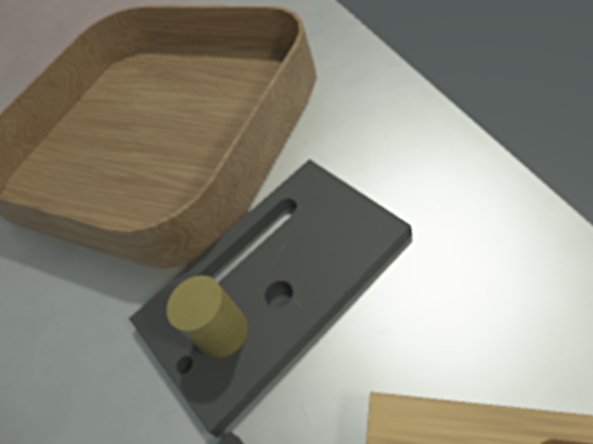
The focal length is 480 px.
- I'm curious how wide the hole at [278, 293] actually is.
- 0.021 m.
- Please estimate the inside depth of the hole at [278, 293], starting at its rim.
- 0.011 m.
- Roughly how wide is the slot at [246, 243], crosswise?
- 0.018 m.
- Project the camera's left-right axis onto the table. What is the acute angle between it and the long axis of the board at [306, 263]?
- 42°.
